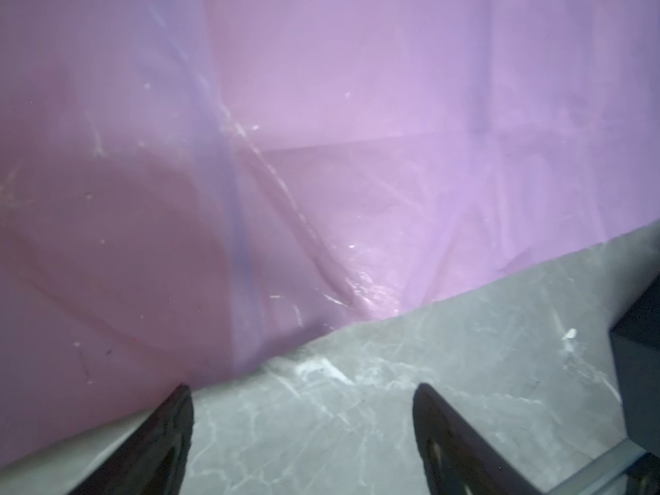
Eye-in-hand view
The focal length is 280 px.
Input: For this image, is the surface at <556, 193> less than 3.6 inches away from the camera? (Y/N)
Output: N
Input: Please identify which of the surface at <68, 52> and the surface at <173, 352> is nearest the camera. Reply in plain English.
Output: The surface at <68, 52>, it seems.
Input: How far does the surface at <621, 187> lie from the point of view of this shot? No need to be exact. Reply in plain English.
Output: 8 inches.
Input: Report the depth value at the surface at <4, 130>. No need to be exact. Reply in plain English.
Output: It's roughly 3 inches from the lens.
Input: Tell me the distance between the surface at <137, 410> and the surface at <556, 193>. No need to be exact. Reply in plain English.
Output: Roughly 9 inches in a straight line.
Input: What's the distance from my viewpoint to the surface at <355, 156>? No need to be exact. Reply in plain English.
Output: About 4 inches from the camera.
